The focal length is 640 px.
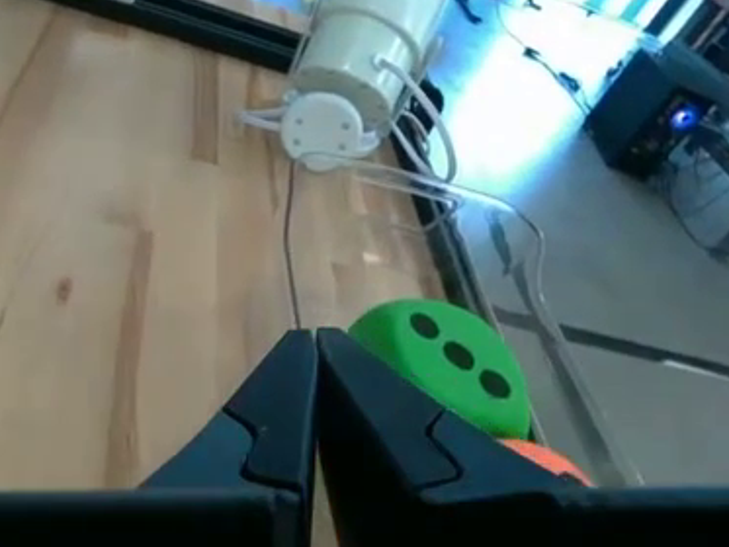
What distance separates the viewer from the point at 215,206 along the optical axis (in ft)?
1.512

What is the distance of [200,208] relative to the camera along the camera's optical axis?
17.78 inches

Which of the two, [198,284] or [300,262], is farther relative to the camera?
[300,262]

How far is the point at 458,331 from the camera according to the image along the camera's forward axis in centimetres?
34.1

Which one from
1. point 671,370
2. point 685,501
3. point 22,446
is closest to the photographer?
point 685,501

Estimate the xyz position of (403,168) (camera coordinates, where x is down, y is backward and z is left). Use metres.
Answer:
(-0.101, -0.627, -0.035)

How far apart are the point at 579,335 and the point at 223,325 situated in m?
1.981

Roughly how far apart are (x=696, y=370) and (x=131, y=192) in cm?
234.9

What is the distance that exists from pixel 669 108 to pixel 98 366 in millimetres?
3441

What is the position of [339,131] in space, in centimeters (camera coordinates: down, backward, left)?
(-11.8, -53.1, 2.2)

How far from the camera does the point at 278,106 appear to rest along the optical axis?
2.002 ft

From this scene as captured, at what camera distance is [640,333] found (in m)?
2.383

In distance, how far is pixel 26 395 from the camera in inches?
11.47

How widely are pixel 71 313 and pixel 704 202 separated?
138.42 inches

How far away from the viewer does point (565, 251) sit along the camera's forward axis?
2.583 m

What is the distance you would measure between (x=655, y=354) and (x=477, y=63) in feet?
6.950

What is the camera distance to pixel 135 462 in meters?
0.296

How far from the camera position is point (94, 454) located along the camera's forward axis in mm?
289

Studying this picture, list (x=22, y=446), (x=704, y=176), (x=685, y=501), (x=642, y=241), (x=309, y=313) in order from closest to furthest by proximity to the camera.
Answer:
(x=685, y=501) < (x=22, y=446) < (x=309, y=313) < (x=642, y=241) < (x=704, y=176)

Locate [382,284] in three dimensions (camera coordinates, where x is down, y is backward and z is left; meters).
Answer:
(0.008, -0.486, -0.011)

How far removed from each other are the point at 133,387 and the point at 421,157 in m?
0.387

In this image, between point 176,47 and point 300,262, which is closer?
point 300,262

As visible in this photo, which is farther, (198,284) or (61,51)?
(61,51)
